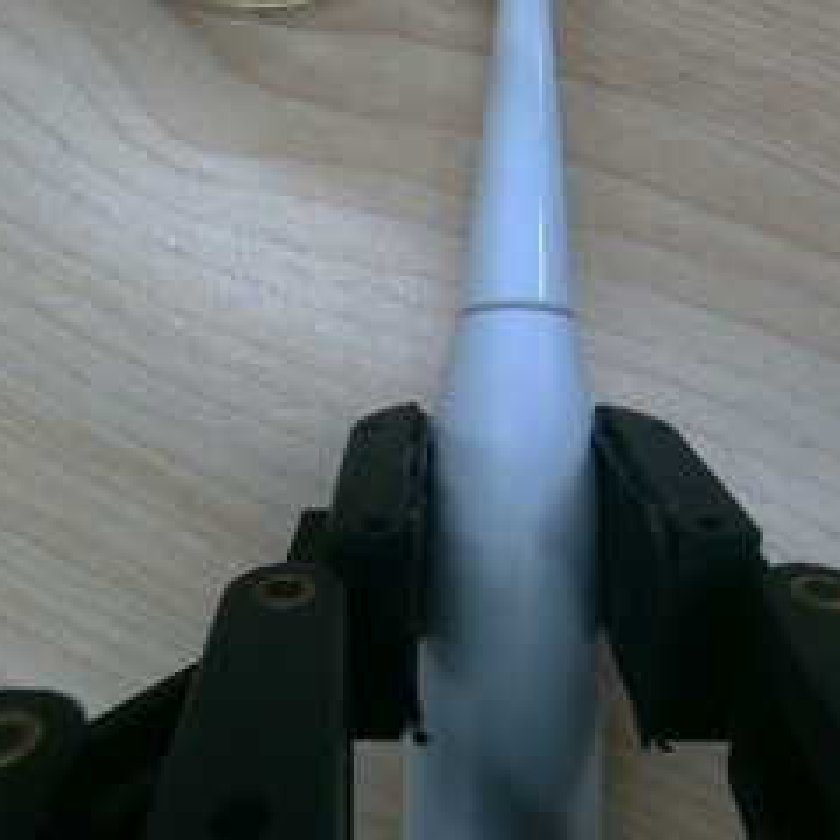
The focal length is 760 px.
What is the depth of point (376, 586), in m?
0.071
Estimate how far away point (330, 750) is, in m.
0.051
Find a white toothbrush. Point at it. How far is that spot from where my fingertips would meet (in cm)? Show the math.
Where the fingertips would meet: at (499, 463), depth: about 11.2 cm
White toothbrush: at (516, 351), depth: about 8.7 cm
Ahead = object depth - fingertip depth = 8.7 - 11.2 = -2.5 cm
Right of the fingertips: about 0.0 cm
Down from the fingertips: about -1.4 cm
Distance = sqrt(ahead^2 + right^2 + down^2) = sqrt((-2.5)^2 + 0.0^2 + (-1.4)^2) = 2.9 cm
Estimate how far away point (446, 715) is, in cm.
8.2
